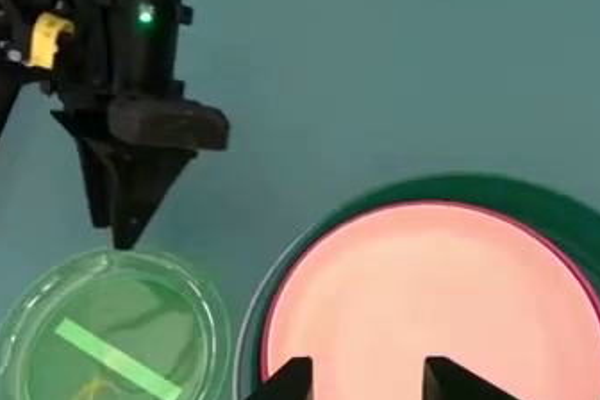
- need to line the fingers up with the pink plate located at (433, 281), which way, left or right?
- Hmm, right.
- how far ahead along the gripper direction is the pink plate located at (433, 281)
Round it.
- Looks like 24 cm.
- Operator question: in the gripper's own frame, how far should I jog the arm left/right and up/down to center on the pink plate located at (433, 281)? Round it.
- It's 6 cm right and 7 cm down.
